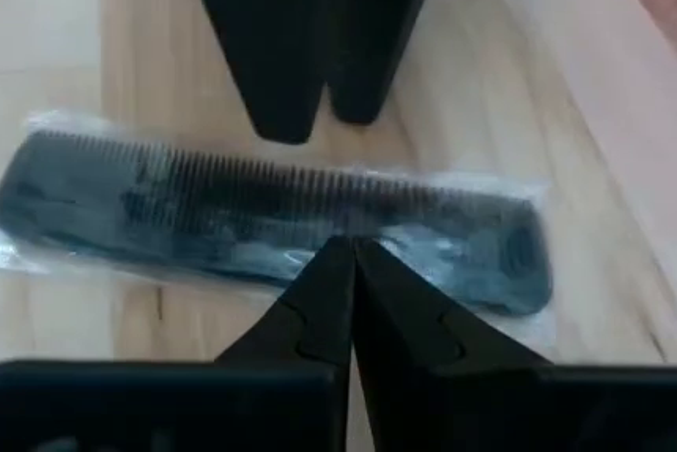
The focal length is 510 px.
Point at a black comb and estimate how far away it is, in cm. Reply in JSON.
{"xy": [136, 202], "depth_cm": 11.3}
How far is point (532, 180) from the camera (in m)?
0.130
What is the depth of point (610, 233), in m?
0.125
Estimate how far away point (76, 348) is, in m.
0.098
